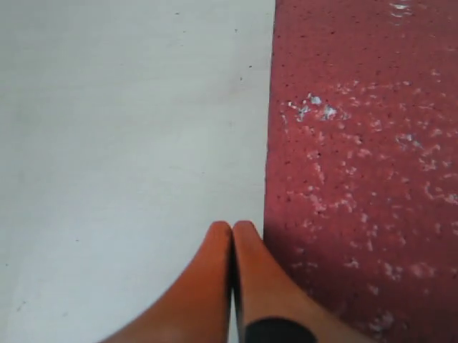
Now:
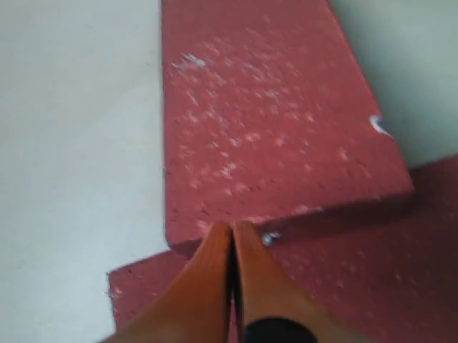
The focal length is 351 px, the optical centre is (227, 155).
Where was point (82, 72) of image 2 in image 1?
[161, 63]
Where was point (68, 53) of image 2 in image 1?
[148, 35]
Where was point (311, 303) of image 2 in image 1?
on the gripper
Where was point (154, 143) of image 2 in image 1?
[234, 178]
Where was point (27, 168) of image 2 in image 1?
[60, 165]
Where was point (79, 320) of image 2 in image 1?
out of view
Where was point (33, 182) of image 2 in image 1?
[63, 185]
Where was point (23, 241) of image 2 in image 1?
[27, 263]
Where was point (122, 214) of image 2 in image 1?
[170, 264]
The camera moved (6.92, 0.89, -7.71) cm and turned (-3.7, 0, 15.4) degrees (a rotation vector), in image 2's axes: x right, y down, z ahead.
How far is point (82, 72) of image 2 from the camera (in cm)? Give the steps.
In image 1: (161, 63)
Lens distortion: small
Without the rotation = (161, 63) rotated by (3.7, 0, -15.4) degrees = (134, 60)
Shift in x = 134 - 82 = 52 px
Pixels from centre = 134 - 227 = -93 px
Depth = (focal length * move right - pixels from centre * move ahead) / shift = (351 * 6.92 - (-93) * (-7.71)) / 52 = (2428.92 - 717.03) / 52 = 1711.89 / 52 = 32.9 cm
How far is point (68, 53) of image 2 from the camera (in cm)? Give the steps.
In image 1: (148, 35)
Lens distortion: small
Without the rotation = (148, 35) rotated by (3.7, 0, -15.4) degrees = (113, 36)
Shift in x = 113 - 68 = 45 px
Pixels from centre = 113 - 227 = -114 px
Depth = (focal length * move right - pixels from centre * move ahead) / shift = (351 * 6.92 - (-114) * (-7.71)) / 45 = (2428.92 - 878.94) / 45 = 1549.98 / 45 = 34.4 cm
